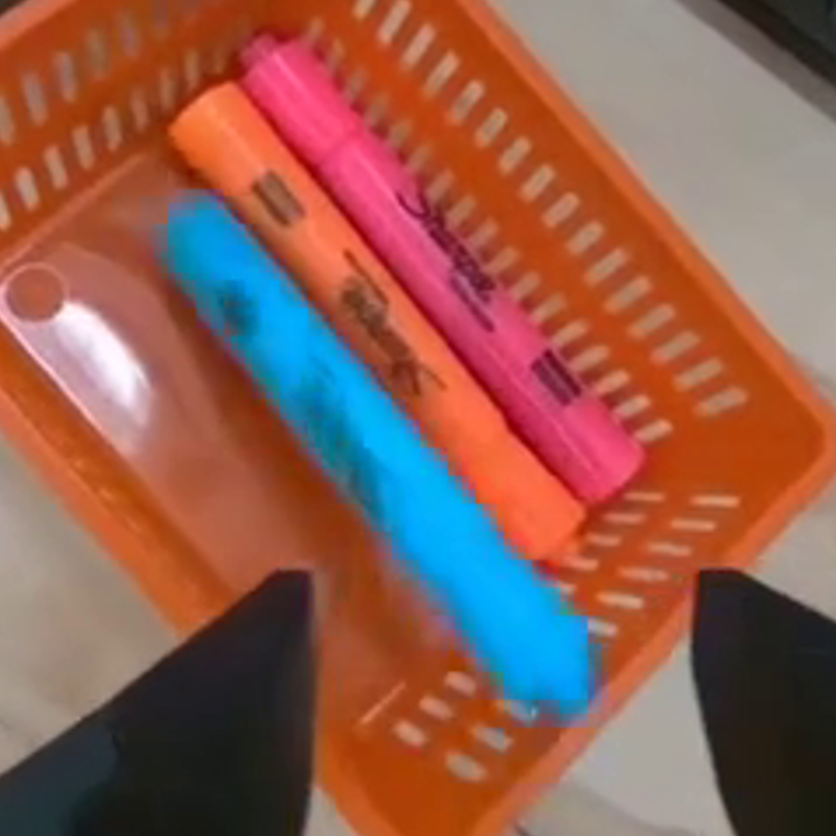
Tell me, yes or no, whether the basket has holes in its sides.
Yes, it has rows of slots.

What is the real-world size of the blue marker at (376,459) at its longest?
Roughly 120 mm.

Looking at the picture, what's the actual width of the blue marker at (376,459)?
Roughly 18 mm.

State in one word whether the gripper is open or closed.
Open

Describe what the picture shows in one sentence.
A gripper with dark fingers is positioned over an orange plastic basket holding a blue, an orange and a pink marker.

